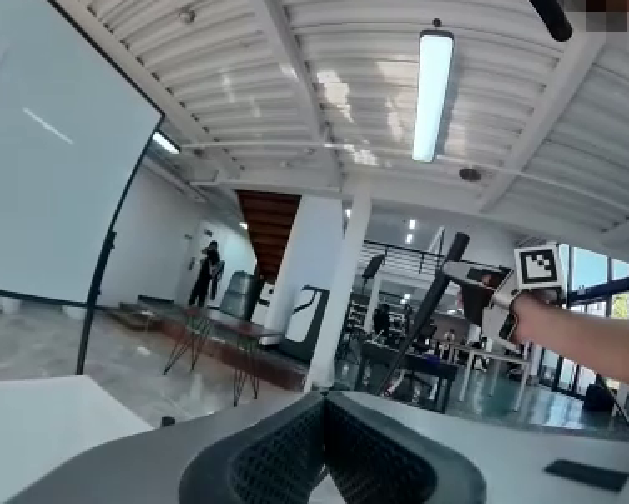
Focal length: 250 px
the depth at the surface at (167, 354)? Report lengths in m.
I'd say 2.77 metres.
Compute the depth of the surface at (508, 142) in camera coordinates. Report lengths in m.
Its depth is about 1.89 metres.
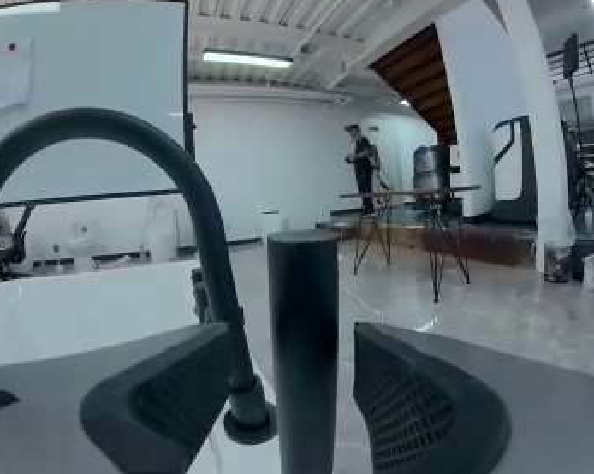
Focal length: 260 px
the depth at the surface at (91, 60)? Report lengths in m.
I'd say 0.71 metres.
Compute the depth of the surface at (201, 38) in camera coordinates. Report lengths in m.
Its depth is about 2.55 metres.
